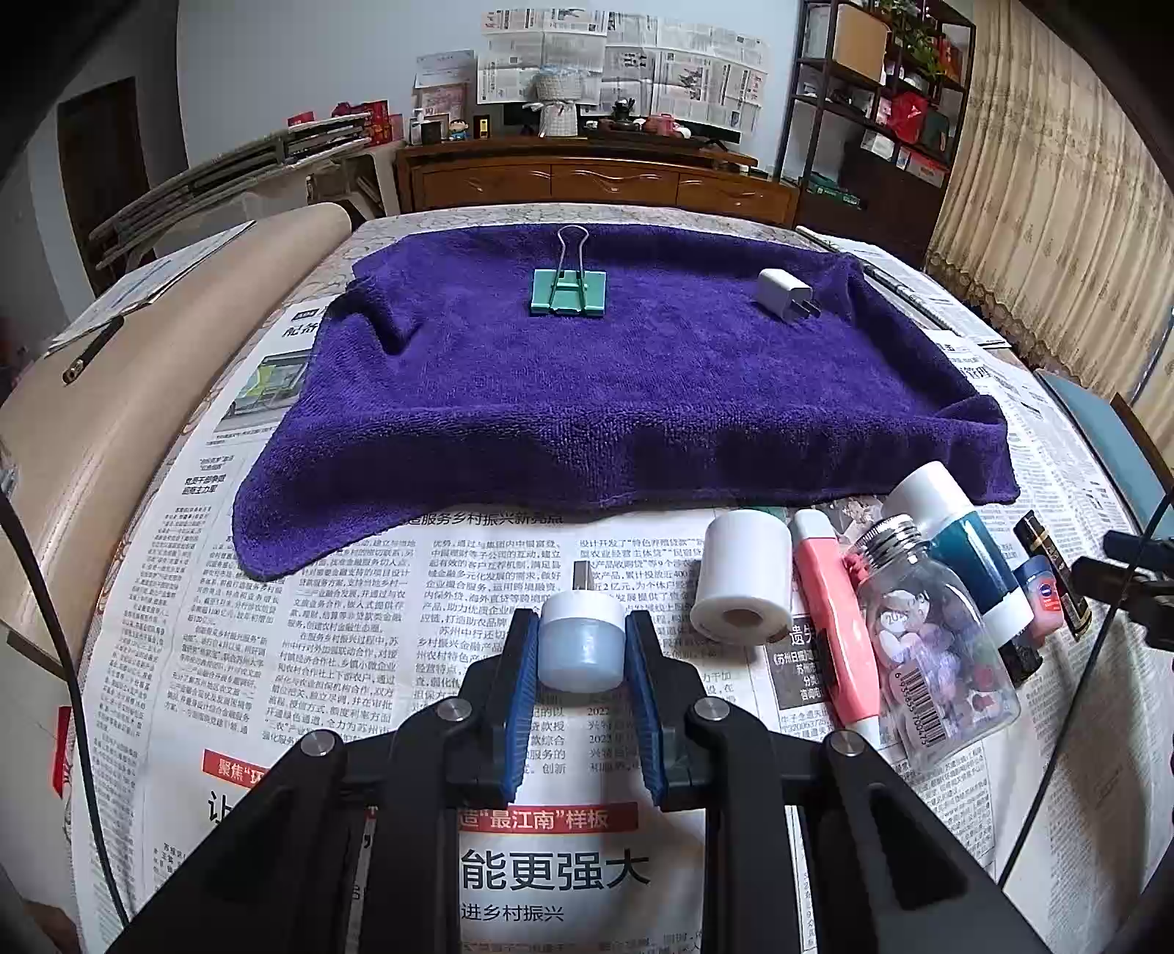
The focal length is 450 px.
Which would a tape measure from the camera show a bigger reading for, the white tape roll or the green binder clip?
The green binder clip
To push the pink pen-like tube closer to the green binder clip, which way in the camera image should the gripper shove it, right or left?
Left
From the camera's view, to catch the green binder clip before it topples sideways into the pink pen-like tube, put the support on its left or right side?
Right
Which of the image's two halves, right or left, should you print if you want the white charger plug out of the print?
Left
